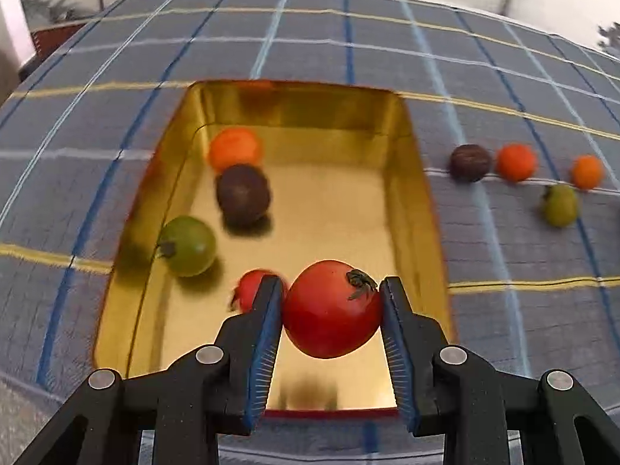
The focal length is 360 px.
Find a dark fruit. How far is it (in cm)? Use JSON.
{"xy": [243, 194], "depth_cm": 23.3}
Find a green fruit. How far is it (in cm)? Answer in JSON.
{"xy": [187, 243], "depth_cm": 19.8}
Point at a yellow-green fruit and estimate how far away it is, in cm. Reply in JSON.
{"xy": [562, 208], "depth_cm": 25.2}
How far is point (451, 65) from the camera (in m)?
0.430
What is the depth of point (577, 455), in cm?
4.0
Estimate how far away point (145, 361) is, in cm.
17.7
